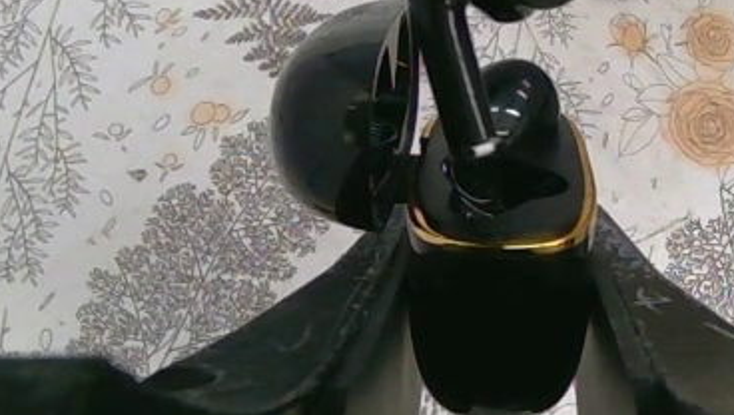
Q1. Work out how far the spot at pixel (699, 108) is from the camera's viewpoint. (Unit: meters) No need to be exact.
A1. The spot at pixel (699, 108) sits about 0.36 m away.

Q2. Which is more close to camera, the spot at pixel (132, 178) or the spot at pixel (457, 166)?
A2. The spot at pixel (457, 166), by the look of it.

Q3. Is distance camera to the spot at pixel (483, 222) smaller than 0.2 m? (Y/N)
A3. Y

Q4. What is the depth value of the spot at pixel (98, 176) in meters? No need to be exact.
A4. 0.39 m or so.

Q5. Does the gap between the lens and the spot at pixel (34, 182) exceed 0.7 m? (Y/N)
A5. N

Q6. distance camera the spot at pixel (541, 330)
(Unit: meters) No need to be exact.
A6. It's roughly 0.10 m from the lens.

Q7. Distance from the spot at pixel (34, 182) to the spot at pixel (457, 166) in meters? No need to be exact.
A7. Looks like 0.32 m.

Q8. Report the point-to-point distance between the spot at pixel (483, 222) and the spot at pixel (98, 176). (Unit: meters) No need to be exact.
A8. Estimated: 0.31 m.

